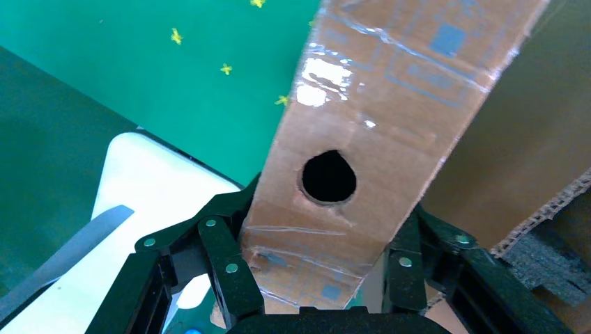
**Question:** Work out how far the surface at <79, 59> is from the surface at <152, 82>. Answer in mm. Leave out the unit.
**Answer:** 92

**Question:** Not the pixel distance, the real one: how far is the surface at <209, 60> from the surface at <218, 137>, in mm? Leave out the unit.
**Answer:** 90

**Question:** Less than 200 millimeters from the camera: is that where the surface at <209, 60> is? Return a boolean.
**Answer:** false

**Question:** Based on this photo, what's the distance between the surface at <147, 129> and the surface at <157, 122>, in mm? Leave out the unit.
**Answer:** 19

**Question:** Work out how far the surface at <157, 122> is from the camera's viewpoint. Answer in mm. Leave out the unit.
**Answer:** 376

